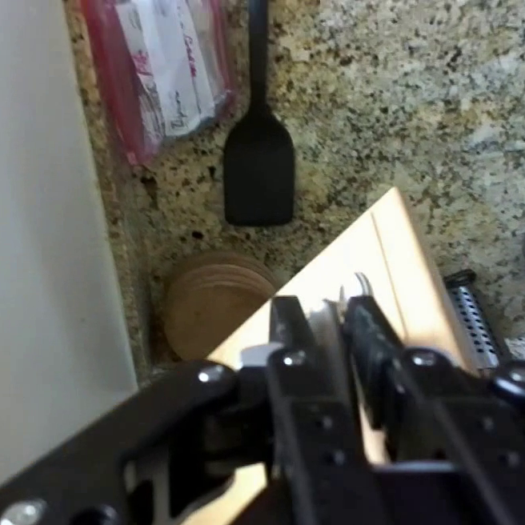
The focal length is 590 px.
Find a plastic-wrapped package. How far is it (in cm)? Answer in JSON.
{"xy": [156, 38], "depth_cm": 63.5}
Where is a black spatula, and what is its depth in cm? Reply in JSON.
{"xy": [259, 145], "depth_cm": 78.2}
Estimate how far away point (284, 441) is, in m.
0.094
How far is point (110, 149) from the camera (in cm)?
71.2
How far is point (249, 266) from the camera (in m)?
0.861
